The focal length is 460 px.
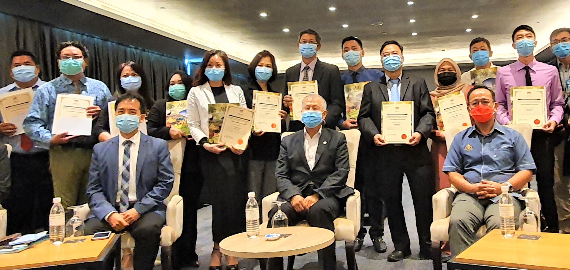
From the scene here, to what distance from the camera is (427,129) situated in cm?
370

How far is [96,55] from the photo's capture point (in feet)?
33.1

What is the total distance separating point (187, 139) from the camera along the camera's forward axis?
167 inches

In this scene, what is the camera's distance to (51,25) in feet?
28.0

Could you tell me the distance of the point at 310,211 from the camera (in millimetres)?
3387

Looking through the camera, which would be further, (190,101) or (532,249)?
(190,101)

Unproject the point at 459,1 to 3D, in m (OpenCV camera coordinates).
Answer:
(3.25, -2.46, 7.87)

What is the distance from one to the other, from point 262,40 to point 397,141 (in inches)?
334

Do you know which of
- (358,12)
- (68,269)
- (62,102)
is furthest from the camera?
(358,12)

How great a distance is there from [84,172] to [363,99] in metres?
2.39

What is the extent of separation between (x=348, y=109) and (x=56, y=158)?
2440mm

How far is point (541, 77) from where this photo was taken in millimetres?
3677

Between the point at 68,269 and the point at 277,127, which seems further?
the point at 277,127

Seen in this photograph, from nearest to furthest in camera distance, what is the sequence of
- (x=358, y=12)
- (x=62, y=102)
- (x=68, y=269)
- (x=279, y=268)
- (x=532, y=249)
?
(x=532, y=249) → (x=279, y=268) → (x=68, y=269) → (x=62, y=102) → (x=358, y=12)

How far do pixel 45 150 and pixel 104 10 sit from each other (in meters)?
4.53

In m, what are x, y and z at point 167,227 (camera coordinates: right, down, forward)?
(-0.80, 0.66, 3.67)

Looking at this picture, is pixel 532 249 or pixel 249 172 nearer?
pixel 532 249

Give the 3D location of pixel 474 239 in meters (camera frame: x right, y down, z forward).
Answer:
(1.21, 0.66, 2.81)

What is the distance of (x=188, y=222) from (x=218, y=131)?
861 mm

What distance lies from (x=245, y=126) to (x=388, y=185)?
1.31 metres

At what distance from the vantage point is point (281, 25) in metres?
9.80

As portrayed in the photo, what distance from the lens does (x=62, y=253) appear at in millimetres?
2645

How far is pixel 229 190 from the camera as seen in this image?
4.09 meters
